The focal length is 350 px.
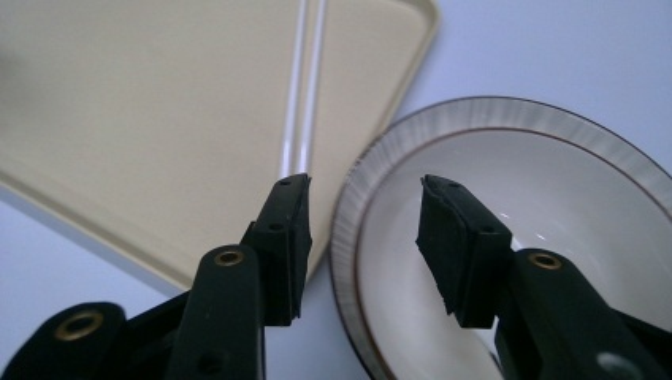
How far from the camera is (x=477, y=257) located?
0.231 feet

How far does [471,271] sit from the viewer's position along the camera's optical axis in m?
0.072

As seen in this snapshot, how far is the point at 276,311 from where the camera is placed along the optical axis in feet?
0.262

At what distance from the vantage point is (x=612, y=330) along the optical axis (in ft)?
0.166

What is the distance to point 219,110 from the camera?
0.763 feet

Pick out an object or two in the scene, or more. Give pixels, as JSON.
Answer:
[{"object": "thin brown ring", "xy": [555, 197]}]

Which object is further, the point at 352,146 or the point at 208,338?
the point at 352,146

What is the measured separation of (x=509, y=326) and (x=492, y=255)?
15 mm

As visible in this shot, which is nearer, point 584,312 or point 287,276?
point 584,312

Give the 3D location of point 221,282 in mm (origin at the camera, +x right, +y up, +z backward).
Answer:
(-21, -18, -65)

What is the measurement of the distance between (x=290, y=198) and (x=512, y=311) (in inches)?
2.22

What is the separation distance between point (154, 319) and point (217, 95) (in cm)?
19.8

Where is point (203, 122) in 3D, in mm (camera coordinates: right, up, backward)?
(-88, 45, -229)

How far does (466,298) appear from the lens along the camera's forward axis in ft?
0.248

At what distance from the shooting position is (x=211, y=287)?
63 mm

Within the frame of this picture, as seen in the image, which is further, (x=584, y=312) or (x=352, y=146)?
(x=352, y=146)

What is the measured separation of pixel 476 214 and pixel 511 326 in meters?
0.024

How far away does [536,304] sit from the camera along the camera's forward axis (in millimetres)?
57
